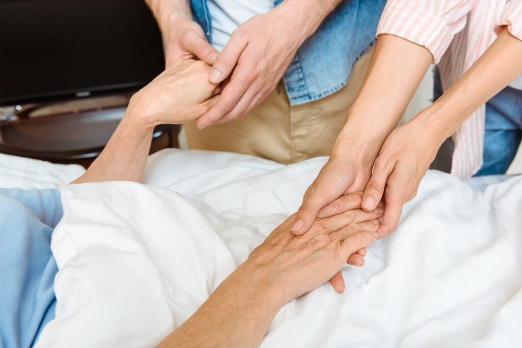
Q: How far is the khaki trousers from where the picture was taken?
A) 2.30 m
B) 1.34 m
A: B) 1.34 m
